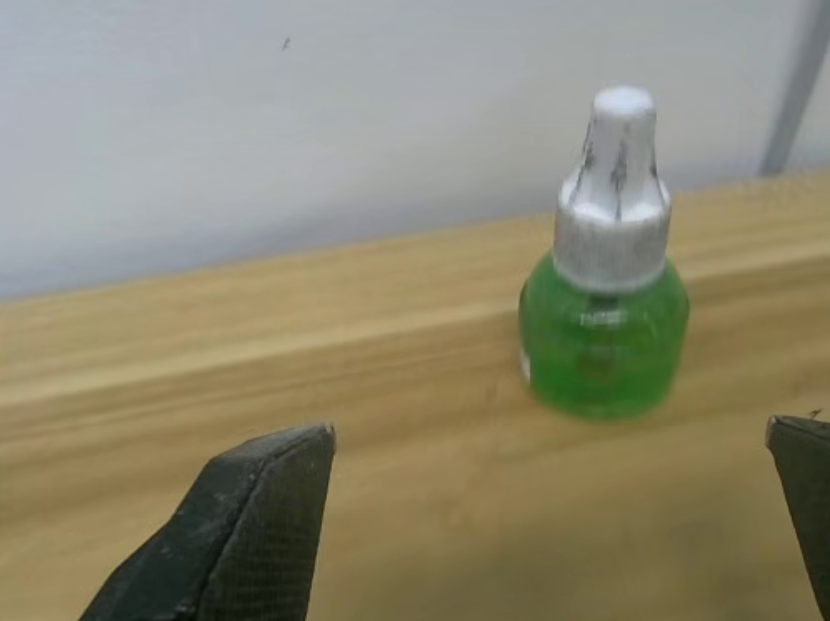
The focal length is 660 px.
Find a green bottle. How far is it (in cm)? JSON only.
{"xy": [605, 300], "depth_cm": 15.6}
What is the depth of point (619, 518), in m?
0.151
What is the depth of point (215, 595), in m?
0.063
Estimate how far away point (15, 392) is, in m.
0.191
